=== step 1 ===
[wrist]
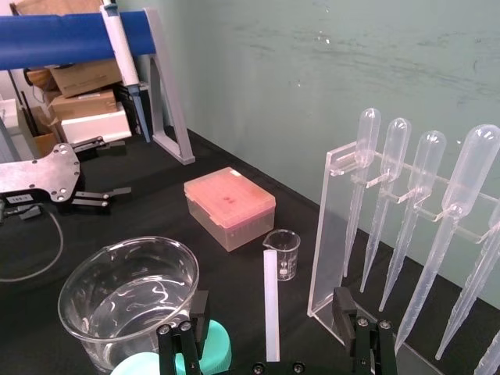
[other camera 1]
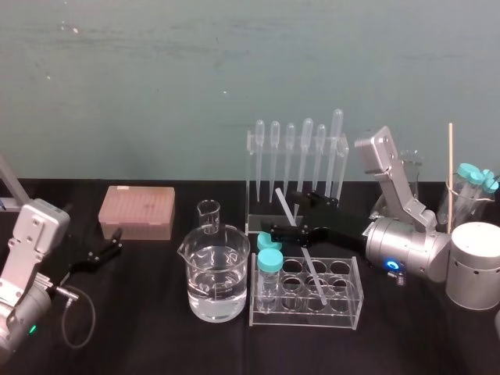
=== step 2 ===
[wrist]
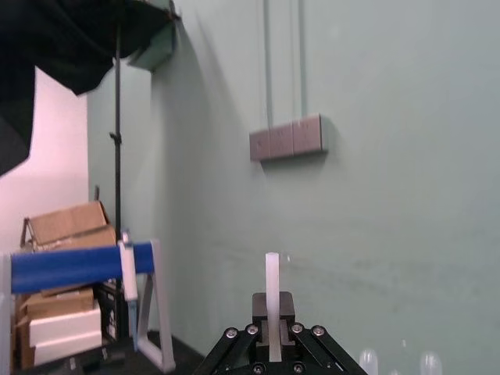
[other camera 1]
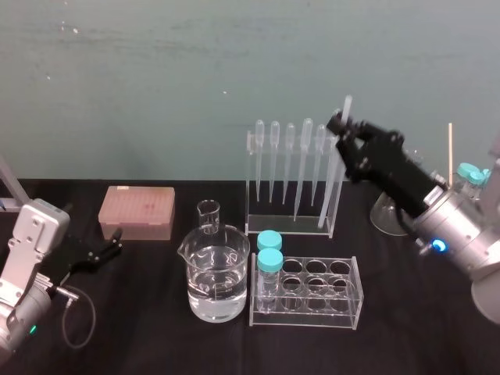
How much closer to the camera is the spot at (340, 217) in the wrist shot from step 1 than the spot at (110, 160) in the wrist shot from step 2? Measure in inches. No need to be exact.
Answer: 71 inches
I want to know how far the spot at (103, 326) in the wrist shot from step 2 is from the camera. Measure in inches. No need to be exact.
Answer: 66 inches
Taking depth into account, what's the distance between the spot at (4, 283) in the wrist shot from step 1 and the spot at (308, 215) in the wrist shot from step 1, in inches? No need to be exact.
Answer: 16 inches
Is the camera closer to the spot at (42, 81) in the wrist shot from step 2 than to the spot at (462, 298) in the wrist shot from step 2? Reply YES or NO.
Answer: NO
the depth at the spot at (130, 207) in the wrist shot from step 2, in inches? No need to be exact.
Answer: 70 inches
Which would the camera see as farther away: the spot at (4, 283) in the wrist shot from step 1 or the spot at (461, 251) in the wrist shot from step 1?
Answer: the spot at (461, 251) in the wrist shot from step 1
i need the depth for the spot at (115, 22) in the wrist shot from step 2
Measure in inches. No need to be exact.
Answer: 44 inches
